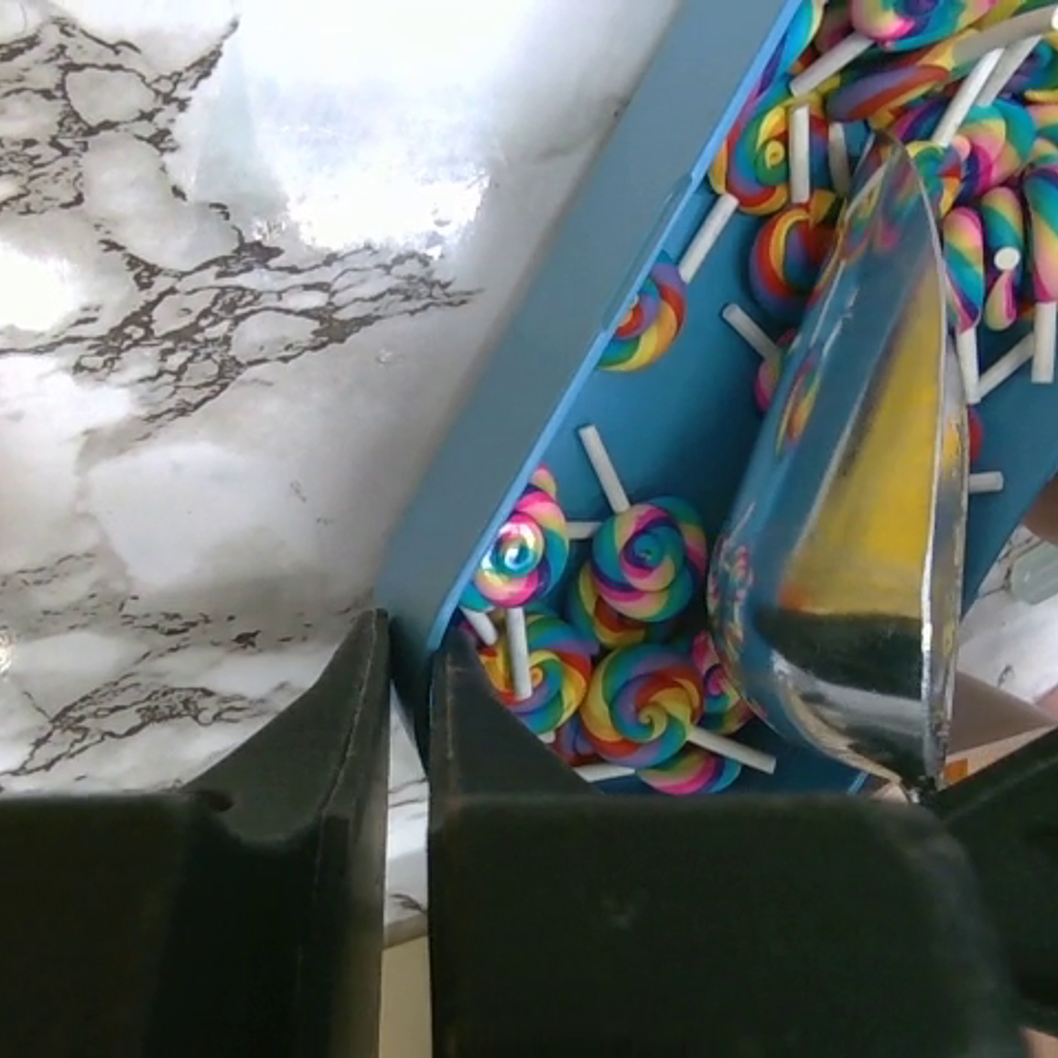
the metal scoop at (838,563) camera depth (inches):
4.9
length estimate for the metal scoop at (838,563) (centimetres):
9.4
